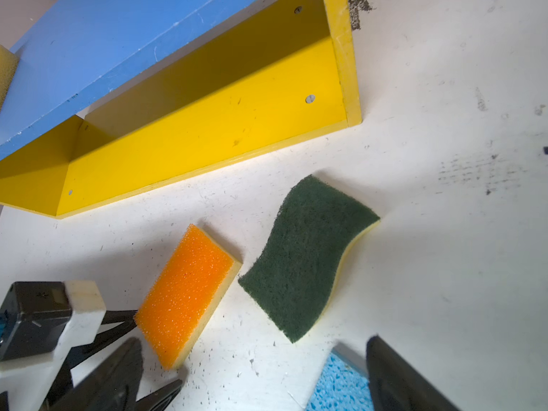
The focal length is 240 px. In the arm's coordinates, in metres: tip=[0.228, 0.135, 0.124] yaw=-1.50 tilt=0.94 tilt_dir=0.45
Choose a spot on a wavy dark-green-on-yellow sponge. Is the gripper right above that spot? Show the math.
Wavy dark-green-on-yellow sponge: at (321, 221)
Spot straight below the gripper: (321, 333)
Gap right in the picture ≈ 0.013 m
Gap up in the picture ≈ 0.078 m
Picture right, in the arm's axes = (cos(yaw), sin(yaw)) = (cos(-1.50), sin(-1.50)) = (0.071, -0.997)
Picture up, in the arm's axes = (-sin(yaw), cos(yaw)) = (0.997, 0.071)
Move = gap right · picture right + gap up · picture up = 0.013 · (0.071, -0.997) + 0.078 · (0.997, 0.071) = (0.079, -0.007) m
Goal = tip + move = (0.228, 0.135) + (0.079, -0.007) = (0.307, 0.128) m
Length of the move = √(0.079² + (-0.007)²) = 0.079 m
Lined up (within 0.02 m)? 0.079 ≥ 0.02, so no
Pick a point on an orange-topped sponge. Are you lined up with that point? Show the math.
Orange-topped sponge: at (194, 280)
Spot straight below the gripper: (321, 333)
Gap right in the picture ≈ -0.116 m
Gap up in the picture ≈ 0.041 m
Picture right, in the arm's axes = (cos(yaw), sin(yaw)) = (cos(-1.50), sin(-1.50)) = (0.071, -0.997)
Picture up, in the arm's axes = (-sin(yaw), cos(yaw)) = (0.997, 0.071)
Move = gap right · picture right + gap up · picture up = -0.116 · (0.071, -0.997) + 0.041 · (0.997, 0.071) = (0.033, 0.119) m
Goal = tip + move = (0.228, 0.135) + (0.033, 0.119) = (0.261, 0.254) m
Length of the move = √(0.033² + 0.119²) = 0.123 m
Lined up (within 0.02 m)? 0.123 ≥ 0.02, so no
